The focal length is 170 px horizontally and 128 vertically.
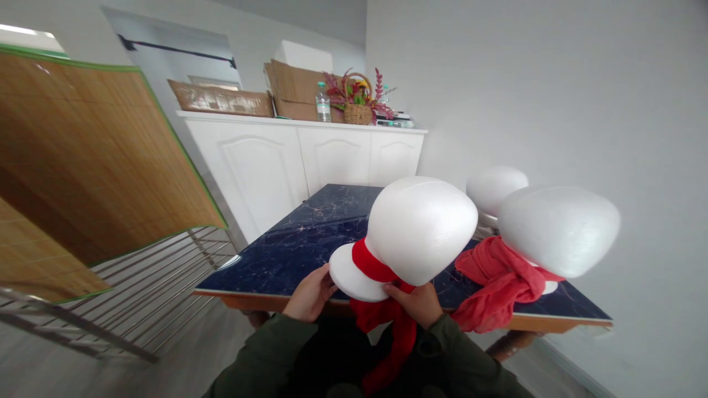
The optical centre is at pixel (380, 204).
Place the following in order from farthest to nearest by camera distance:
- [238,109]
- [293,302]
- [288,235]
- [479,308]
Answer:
[238,109] → [288,235] → [479,308] → [293,302]

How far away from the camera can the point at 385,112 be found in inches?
40.43

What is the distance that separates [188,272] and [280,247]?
1.26m

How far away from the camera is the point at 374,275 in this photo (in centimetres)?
30.6

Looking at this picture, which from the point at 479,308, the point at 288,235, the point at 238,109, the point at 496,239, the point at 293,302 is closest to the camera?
the point at 293,302

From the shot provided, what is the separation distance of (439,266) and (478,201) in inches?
16.96

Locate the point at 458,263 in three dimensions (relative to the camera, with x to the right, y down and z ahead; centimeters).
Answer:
(20.3, 20.2, 45.1)

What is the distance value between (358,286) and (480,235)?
448 millimetres

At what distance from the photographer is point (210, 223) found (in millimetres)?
919

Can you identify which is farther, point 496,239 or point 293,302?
point 496,239

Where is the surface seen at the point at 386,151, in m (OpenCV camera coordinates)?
(0.036, -0.445, 1.110)

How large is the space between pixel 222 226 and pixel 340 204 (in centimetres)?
72.6

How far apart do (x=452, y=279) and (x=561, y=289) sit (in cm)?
24.7

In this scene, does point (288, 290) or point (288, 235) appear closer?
point (288, 290)

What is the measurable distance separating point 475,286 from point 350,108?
1068mm

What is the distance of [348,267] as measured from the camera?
0.30 meters

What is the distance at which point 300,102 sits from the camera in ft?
2.88

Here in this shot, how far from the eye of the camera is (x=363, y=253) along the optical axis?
32.4cm

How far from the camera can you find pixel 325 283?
0.35m

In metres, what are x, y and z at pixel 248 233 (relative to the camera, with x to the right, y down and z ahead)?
(-0.818, 0.236, 1.079)

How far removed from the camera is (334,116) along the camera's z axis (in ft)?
3.27

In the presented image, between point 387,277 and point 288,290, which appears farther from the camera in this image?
point 288,290

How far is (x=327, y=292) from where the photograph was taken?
0.34 metres
